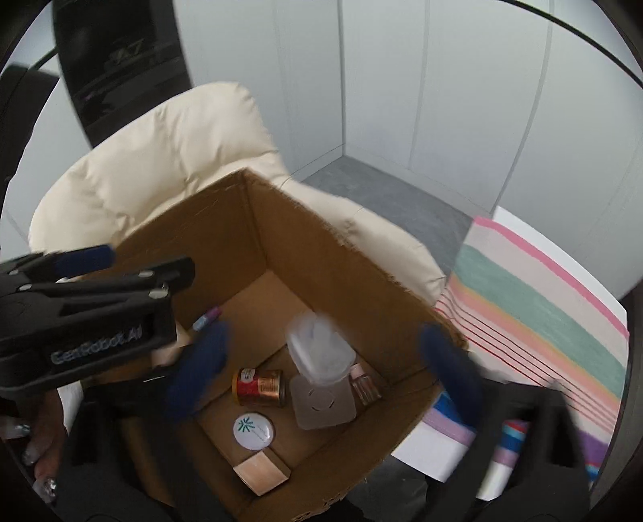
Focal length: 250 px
Please tell me the depth of the spot at pixel <232, 435> as seen from the camera. Answer in a sentence.
Answer:
From the viewpoint of this photo, the spot at pixel <232, 435> is 26.2 centimeters away.
Is the spot at pixel <374, 411> farther from the camera than the spot at pixel <262, 323>?
Answer:
no
Depth to the spot at pixel <488, 209>, please. Answer in a sentence.
Answer:
In this image, the depth of the spot at pixel <488, 209> is roughly 94.6 centimeters.
How far is the spot at pixel <122, 195> from where the picture was taken? Answer in a sentence.
Answer:
By my estimate, the spot at pixel <122, 195> is 30.9 centimeters from the camera.
The spot at pixel <445, 282> is how far from the camera? Answer in a sentence.
Answer:
The z-distance from the camera to the spot at pixel <445, 282> is 32.6 centimeters.
Please tell me the depth of the spot at pixel <275, 200> as seen from the camera. Answer in a sentence.
Answer:
The spot at pixel <275, 200> appears at a camera distance of 25.7 centimeters.
